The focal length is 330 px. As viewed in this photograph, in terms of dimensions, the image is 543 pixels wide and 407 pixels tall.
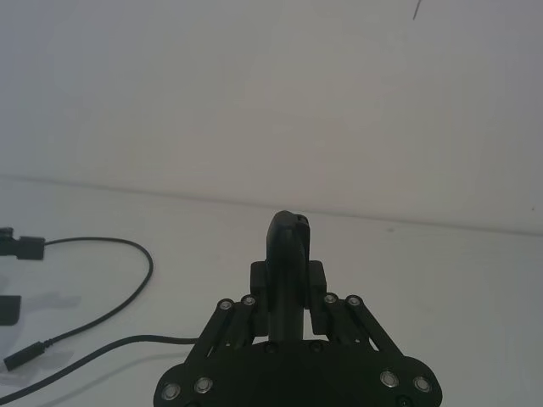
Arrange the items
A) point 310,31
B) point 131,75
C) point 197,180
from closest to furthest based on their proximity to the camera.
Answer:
point 310,31 → point 131,75 → point 197,180

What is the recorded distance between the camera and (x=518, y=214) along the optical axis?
1.959 feet

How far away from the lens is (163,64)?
556 mm

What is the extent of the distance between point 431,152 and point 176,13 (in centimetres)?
47.2

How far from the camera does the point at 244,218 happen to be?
1.983 ft

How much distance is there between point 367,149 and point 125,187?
483 millimetres

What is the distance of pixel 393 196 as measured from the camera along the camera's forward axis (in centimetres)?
61.2

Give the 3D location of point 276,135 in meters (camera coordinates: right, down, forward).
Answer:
(0.005, -0.120, 0.587)

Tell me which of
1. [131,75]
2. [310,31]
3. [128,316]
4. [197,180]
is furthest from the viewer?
[197,180]

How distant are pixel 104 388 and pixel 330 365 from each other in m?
0.324

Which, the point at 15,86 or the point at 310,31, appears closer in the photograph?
the point at 310,31

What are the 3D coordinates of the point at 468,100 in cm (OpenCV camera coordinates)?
(30.6, -16.2, 51.7)

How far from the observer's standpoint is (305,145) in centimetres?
58.9

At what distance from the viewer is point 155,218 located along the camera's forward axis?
59.0 centimetres

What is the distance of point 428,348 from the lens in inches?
15.29

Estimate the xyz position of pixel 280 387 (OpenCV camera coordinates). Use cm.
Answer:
(0.2, 5.4, 9.7)

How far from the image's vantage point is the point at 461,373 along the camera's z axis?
36.3 cm

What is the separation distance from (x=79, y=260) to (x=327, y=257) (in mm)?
372

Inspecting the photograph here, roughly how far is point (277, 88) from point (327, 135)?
4.54 inches

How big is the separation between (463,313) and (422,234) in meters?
0.176

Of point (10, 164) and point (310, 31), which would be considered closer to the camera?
point (310, 31)

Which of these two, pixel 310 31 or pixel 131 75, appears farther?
pixel 131 75

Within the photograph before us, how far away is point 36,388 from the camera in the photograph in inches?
12.83
